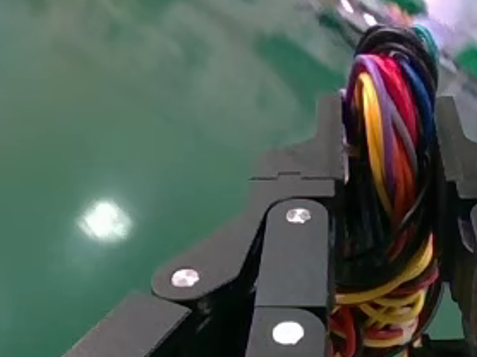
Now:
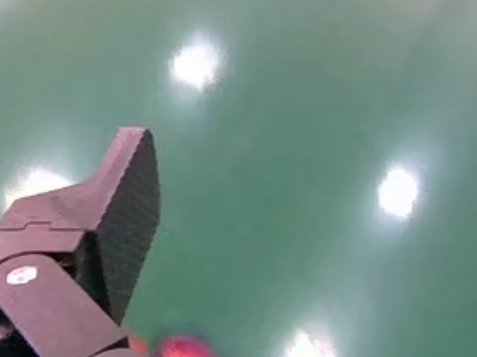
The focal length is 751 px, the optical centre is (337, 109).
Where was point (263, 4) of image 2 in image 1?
[175, 169]
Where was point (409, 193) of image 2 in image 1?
out of view
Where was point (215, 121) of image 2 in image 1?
[109, 284]
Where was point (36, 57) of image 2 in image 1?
out of view
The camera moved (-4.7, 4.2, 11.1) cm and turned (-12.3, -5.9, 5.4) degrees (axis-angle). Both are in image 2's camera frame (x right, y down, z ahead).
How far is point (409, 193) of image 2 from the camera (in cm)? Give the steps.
Match in image 1: out of view, so can't triangulate
Depth by eye ≈ 215.0 cm
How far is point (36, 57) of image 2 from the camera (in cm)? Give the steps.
Match in image 1: out of view, so can't triangulate
Depth by eye ≈ 189.5 cm
